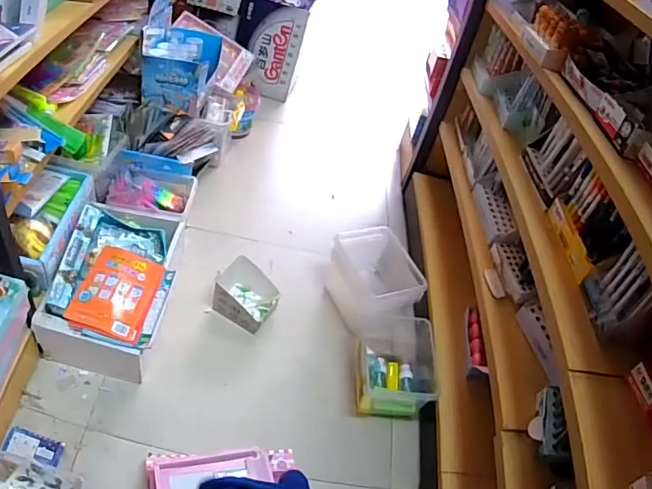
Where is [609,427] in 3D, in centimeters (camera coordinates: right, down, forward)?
(37.8, 23.7, 56.4)

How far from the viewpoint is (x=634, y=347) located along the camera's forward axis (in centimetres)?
63.9

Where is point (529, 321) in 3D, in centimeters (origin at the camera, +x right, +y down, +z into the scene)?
(38.3, 14.3, 89.3)

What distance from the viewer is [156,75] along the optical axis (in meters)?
1.335

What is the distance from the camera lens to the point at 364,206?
167.9 centimetres

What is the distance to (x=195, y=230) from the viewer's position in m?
1.376

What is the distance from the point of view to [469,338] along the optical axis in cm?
109.8

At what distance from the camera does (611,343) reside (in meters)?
0.662

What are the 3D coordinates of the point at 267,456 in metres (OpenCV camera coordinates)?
(-0.098, 0.385, 0.866)

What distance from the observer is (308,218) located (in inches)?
59.61

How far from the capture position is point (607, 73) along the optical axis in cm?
72.3

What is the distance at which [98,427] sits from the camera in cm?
88.3
